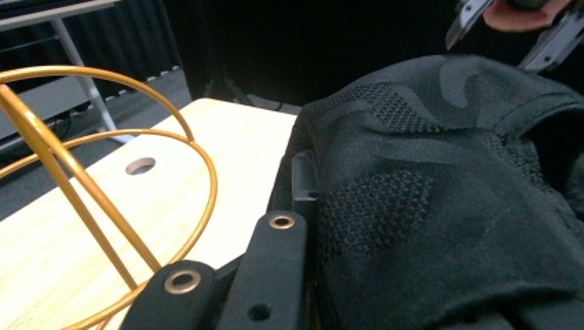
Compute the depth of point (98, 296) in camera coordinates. Roughly 323 millimetres.
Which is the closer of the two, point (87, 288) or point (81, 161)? Point (87, 288).
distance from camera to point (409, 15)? Roughly 938 millimetres.
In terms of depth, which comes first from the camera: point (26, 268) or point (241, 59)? Point (26, 268).
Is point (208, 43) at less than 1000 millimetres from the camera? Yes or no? No.
